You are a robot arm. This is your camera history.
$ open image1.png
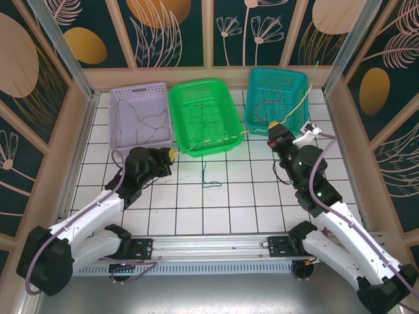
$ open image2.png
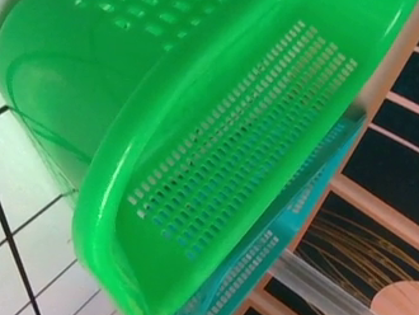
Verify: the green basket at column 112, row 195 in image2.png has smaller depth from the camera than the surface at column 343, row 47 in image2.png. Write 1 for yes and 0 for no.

1

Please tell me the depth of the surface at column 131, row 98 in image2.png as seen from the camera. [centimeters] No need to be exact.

about 15 centimeters

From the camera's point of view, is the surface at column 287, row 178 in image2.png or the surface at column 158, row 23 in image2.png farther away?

the surface at column 287, row 178 in image2.png

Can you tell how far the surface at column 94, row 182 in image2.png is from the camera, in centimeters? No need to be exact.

about 16 centimeters

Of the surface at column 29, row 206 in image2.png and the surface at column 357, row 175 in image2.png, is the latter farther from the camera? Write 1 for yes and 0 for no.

1

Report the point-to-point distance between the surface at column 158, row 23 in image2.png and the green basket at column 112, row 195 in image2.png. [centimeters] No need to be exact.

about 7 centimeters

